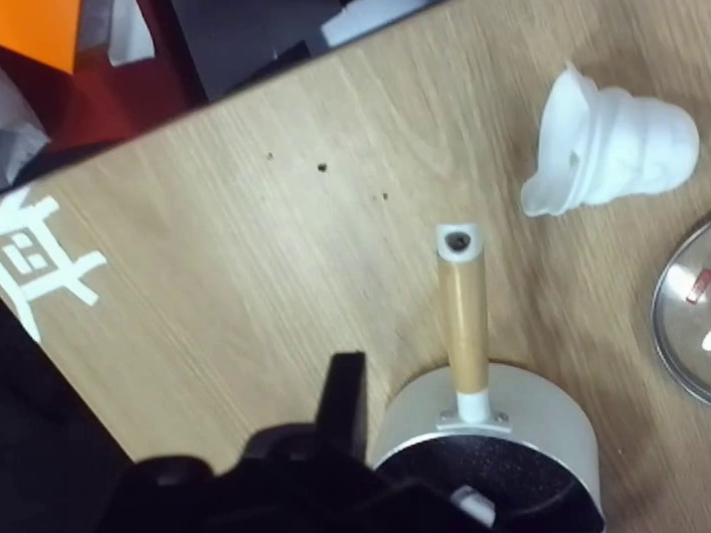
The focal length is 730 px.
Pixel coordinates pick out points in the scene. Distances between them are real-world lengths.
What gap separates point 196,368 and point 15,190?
0.186 m

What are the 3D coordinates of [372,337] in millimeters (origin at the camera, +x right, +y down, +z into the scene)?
(13, 53, 542)

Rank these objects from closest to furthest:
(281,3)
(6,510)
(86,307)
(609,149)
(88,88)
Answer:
(609,149) < (86,307) < (88,88) < (281,3) < (6,510)

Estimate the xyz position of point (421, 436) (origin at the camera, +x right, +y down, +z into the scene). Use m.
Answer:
(0.043, 0.109, 0.465)

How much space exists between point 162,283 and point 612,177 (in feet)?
1.142

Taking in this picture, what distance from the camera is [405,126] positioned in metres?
0.455

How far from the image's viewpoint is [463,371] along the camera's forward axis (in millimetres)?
431

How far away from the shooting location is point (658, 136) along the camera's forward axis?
14.43 inches

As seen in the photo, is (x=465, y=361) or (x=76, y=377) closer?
(x=465, y=361)

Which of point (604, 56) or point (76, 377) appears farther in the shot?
point (76, 377)

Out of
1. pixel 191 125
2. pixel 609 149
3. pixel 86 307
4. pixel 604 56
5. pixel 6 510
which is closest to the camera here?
pixel 609 149

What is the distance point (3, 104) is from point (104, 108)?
87 millimetres

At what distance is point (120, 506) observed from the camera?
10.3 cm

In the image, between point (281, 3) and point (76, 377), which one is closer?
point (76, 377)

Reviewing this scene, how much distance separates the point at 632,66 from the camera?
397 millimetres

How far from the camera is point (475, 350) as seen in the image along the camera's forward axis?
1.383 ft

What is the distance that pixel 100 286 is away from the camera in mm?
587

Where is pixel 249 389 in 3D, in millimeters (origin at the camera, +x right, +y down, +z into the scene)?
(-85, 100, 602)

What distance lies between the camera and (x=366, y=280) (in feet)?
1.705

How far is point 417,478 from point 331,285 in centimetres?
18.3

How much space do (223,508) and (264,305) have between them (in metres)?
0.448

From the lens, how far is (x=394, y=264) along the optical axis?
1.659ft

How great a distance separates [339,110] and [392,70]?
0.044m
